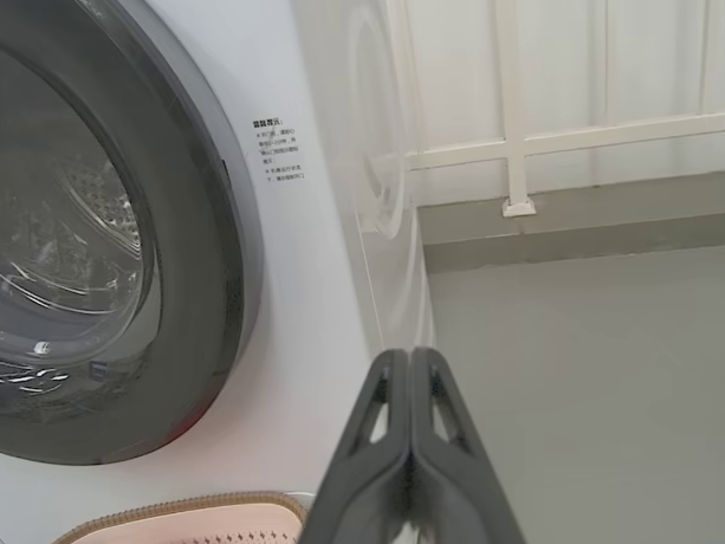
Looking through the camera, the spot at pixel x=536, y=355 is about 946 mm away.
Relative to the camera, the spot at pixel x=697, y=313 sits at a depth of 953 mm.
The vector from the spot at pixel x=536, y=355 to the spot at pixel x=707, y=123 has a length of 654 mm.
The camera is separated from the spot at pixel x=568, y=2 by 1158 mm.
In this photo, of the spot at pixel x=707, y=123 and the spot at pixel x=347, y=129, the one closer to the camera is the spot at pixel x=347, y=129.
Checking the spot at pixel x=123, y=305 against the spot at pixel x=62, y=41, the farther from the camera turns out to be the spot at pixel x=123, y=305.
The vector from the spot at pixel x=123, y=305 to the spot at pixel x=568, y=2 has a length of 1065 mm.
